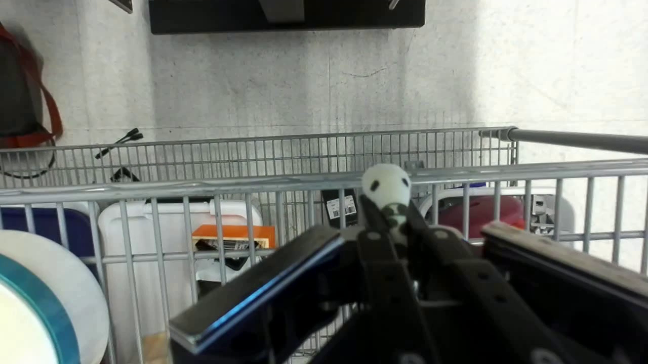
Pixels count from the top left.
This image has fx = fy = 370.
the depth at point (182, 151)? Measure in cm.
89.6cm

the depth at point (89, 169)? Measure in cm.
94.1cm

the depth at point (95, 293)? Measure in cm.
23.5cm

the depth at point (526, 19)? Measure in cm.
89.1cm

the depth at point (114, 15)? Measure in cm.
88.5cm

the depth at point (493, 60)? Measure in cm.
90.3cm

